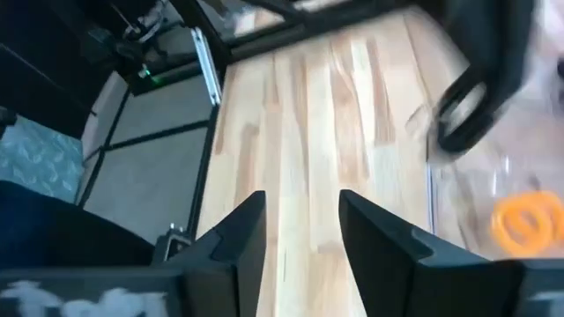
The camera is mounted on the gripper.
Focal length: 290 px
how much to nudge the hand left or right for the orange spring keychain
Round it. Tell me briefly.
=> Maybe 23 centimeters to the right.
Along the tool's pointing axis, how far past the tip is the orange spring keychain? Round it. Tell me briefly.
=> The orange spring keychain: 14 centimeters.
